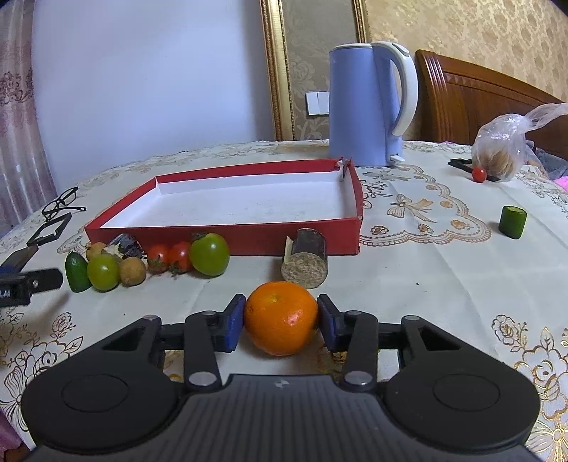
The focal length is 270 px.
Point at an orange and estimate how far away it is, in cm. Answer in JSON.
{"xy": [281, 318], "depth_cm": 11.8}
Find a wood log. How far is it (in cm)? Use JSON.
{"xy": [307, 263], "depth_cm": 18.3}
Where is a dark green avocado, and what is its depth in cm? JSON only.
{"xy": [76, 270], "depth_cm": 20.3}
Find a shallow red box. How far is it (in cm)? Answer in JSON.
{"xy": [249, 238], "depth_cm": 22.6}
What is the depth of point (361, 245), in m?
0.236
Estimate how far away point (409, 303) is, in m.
0.165
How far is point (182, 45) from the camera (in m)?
0.824
